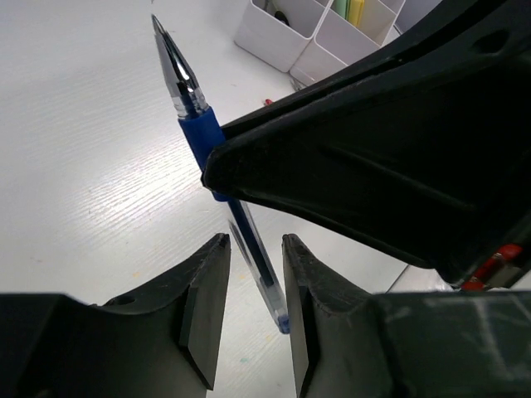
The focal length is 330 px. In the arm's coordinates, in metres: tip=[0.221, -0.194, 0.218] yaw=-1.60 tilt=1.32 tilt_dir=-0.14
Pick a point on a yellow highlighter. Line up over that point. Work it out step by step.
Yellow highlighter: pixel (354, 12)
Going straight down, the gripper lands at: (255, 239)
Offset right in the image ≈ 0.182 m
Offset up in the image ≈ 0.380 m
Image right, in the arm's axes = (cos(yaw), sin(yaw)) = (cos(-1.60), sin(-1.60)) = (-0.029, -1.000)
Image up, in the arm's axes = (-sin(yaw), cos(yaw)) = (1.000, -0.029)
Move = offset right × image right + offset up × image up = 0.182 × (-0.029, -1.000) + 0.380 × (1.000, -0.029) = (0.375, -0.193) m
New position = tip + move = (0.221, -0.194) + (0.375, -0.193) = (0.596, -0.387) m
Length of the move = √(0.375² + (-0.193)²) = 0.422 m
Lined up before the move (within 0.02 m)? 0.422 ≥ 0.02, so no
